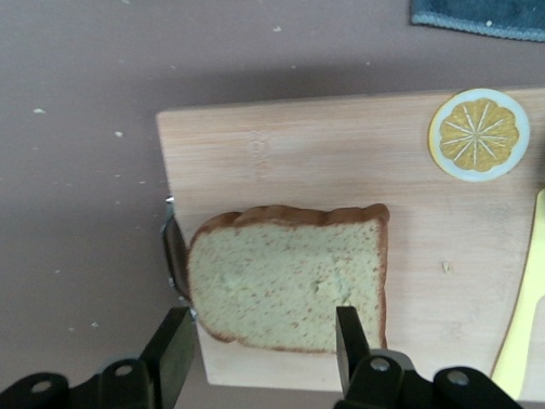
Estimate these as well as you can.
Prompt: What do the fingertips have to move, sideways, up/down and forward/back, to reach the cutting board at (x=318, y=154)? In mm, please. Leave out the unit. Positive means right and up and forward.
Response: (30, 58, 121)

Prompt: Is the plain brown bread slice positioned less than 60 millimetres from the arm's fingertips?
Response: No.

